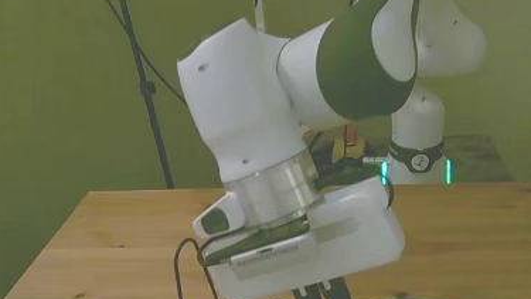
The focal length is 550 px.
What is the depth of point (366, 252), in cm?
50.3
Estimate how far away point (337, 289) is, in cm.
53.4
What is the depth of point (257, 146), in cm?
47.5
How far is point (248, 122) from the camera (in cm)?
46.8
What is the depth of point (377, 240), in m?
0.496
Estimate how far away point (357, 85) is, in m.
0.461
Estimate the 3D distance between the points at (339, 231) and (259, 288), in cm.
10.7
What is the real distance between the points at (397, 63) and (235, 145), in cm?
15.4
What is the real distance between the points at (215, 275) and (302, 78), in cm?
21.2
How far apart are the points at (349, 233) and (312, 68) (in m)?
0.149
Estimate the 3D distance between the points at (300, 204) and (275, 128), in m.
0.071
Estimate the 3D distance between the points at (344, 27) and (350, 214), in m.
0.160
